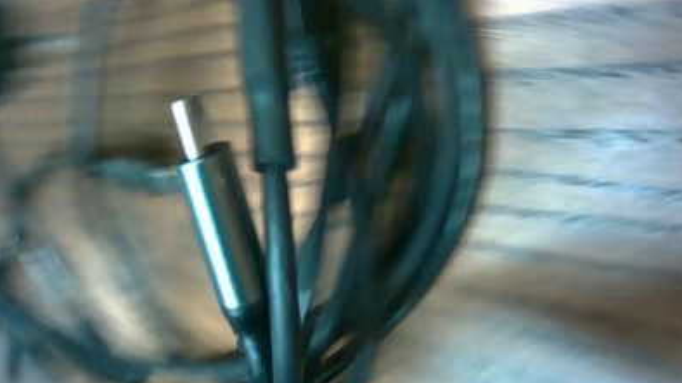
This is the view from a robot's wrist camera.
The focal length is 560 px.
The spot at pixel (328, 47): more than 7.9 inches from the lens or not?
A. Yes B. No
B. No
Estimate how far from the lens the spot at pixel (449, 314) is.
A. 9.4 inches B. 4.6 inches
B. 4.6 inches
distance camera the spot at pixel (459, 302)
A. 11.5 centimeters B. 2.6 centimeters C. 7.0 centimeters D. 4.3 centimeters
A. 11.5 centimeters
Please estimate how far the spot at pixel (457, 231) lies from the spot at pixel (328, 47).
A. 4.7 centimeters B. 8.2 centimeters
A. 4.7 centimeters
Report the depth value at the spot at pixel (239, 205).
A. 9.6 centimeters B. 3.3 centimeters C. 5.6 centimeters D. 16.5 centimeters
A. 9.6 centimeters
